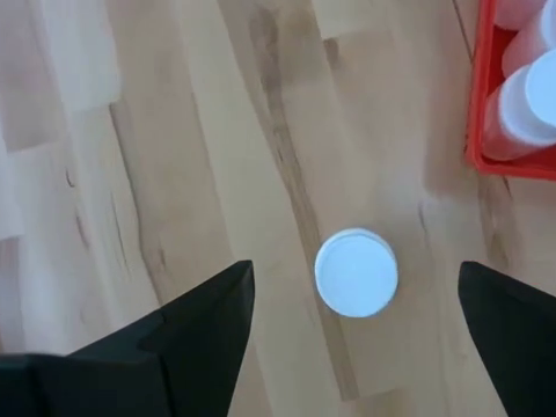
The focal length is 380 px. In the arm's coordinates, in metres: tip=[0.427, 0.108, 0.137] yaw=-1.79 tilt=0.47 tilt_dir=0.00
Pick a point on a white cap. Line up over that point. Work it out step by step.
White cap: at (355, 275)
Going straight down, the gripper lands at: (362, 270)
Gap right in the image: about -0.003 m
Gap up in the image: about -0.003 m
Image right, in the arm's axes = (cos(yaw), sin(yaw)) = (cos(-1.79), sin(-1.79)) = (-0.217, -0.976)
Image up, in the arm's axes = (-sin(yaw), cos(yaw)) = (0.976, -0.217)
Move = gap right * image right + gap up * image up = -0.003 * (-0.217, -0.976) + (-0.003) * (0.976, -0.217) = (-0.002, 0.004) m
New position = tip + move = (0.427, 0.108) + (-0.002, 0.004) = (0.425, 0.112) m
Length of the move = sqrt((-0.002)^2 + 0.004^2) = 0.004 m
Lined up to begin with (within 0.02 m)? 0.004 < 0.02, so yes
